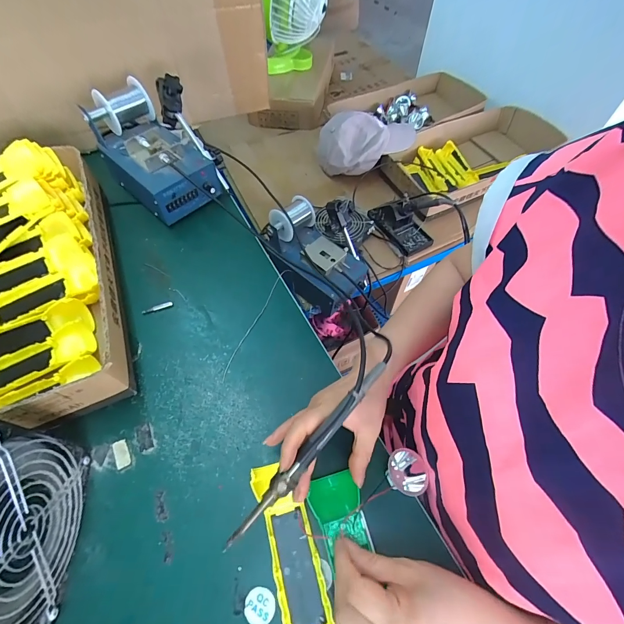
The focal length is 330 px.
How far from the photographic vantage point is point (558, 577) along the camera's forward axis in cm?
20.3

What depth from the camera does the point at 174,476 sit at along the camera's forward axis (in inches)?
14.12

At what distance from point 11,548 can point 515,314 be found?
0.424 meters

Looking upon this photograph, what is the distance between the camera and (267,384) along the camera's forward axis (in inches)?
16.41

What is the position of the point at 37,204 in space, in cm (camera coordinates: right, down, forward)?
(-39.5, -15.4, 47.7)

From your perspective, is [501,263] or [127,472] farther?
[127,472]

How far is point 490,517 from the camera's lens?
0.787 feet

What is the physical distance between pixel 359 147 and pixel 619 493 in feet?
2.746

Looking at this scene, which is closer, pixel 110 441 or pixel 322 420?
pixel 322 420

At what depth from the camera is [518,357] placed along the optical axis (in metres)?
0.240

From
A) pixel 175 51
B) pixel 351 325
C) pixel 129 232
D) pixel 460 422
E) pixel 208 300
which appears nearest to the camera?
pixel 460 422

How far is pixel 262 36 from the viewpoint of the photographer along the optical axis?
65.2cm

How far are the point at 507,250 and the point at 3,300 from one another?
0.596 metres

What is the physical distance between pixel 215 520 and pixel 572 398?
0.331 meters

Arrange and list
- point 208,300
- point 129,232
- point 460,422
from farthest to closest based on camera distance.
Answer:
point 129,232
point 208,300
point 460,422

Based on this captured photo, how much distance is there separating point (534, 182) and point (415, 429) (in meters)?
0.269

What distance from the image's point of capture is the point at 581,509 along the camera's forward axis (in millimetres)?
195

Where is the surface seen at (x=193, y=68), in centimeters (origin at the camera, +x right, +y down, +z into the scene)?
(-23.1, -47.4, 64.7)

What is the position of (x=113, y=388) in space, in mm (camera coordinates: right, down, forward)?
(-217, 83, 362)

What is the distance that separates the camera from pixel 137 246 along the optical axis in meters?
0.533

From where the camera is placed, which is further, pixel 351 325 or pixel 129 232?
pixel 351 325

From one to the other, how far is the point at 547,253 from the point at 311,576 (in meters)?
0.348

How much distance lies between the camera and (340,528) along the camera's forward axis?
314 millimetres
